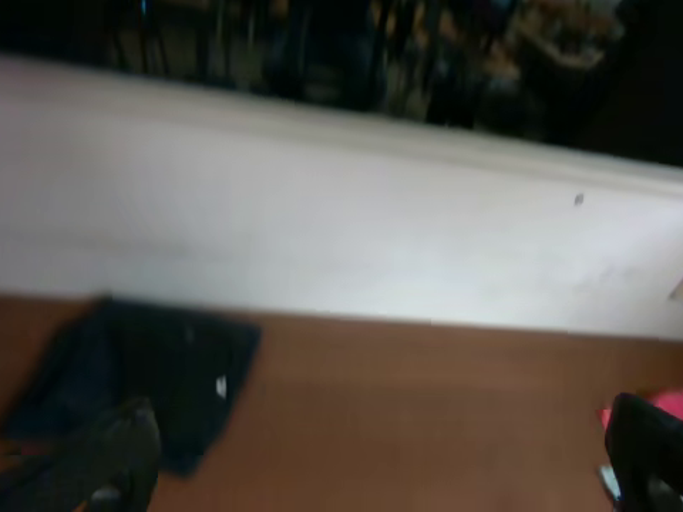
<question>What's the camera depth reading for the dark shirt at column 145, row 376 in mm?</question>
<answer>688 mm.</answer>
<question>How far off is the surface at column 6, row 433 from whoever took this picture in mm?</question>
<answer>633 mm.</answer>
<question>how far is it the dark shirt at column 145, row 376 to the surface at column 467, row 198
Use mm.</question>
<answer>551 mm.</answer>
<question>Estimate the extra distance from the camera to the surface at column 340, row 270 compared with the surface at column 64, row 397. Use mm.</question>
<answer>185 mm.</answer>
